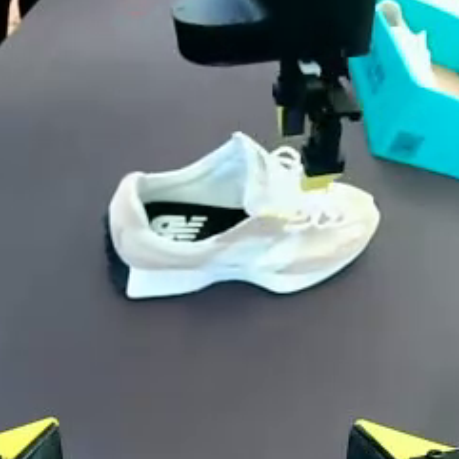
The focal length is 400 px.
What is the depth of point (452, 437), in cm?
35.8
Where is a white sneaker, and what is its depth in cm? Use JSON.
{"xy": [162, 256], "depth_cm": 34.0}
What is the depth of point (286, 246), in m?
0.370
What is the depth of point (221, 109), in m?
0.531
